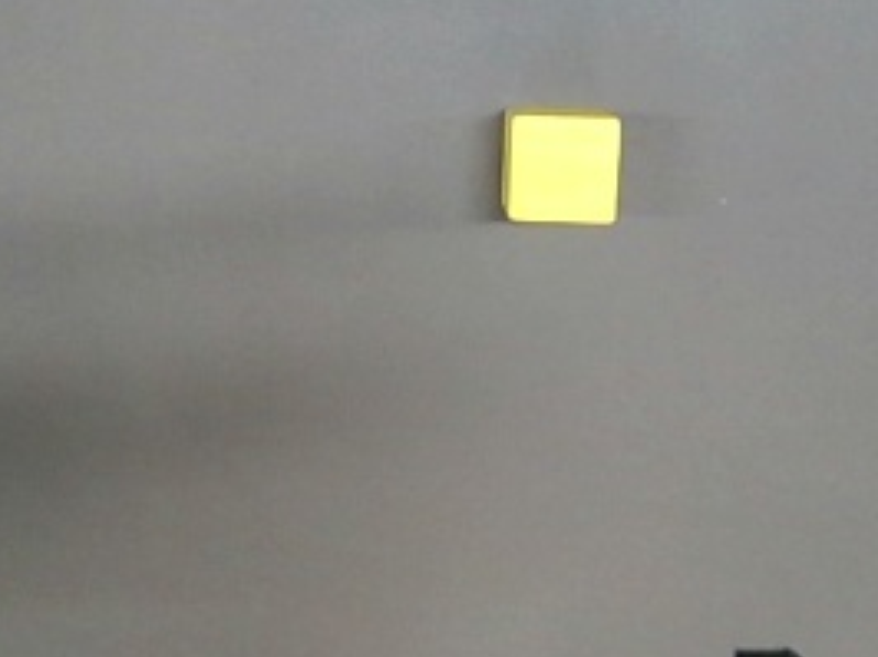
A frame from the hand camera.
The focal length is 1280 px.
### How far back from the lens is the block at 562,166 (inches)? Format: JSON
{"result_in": 23}

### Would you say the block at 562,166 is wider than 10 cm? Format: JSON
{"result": false}

